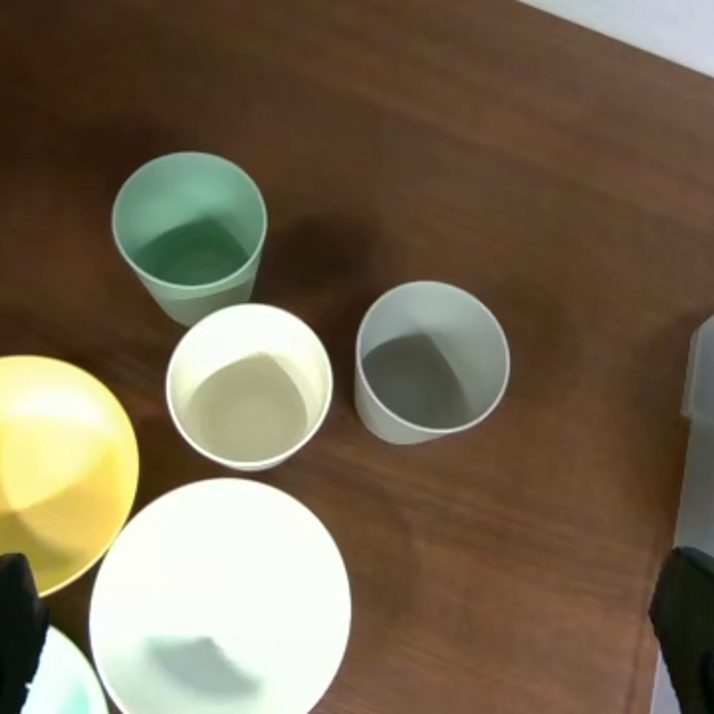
| the white bowl @ (x=219, y=611) relative offset (hand frame) | Left by 7.1 cm, down by 19.7 cm and forward by 17.4 cm |
| TCP to the cup @ (x=435, y=357) along tool axis | 27.6 cm |
| fingertip-to-cup @ (x=435, y=357) lateral offset | Right by 4.8 cm |
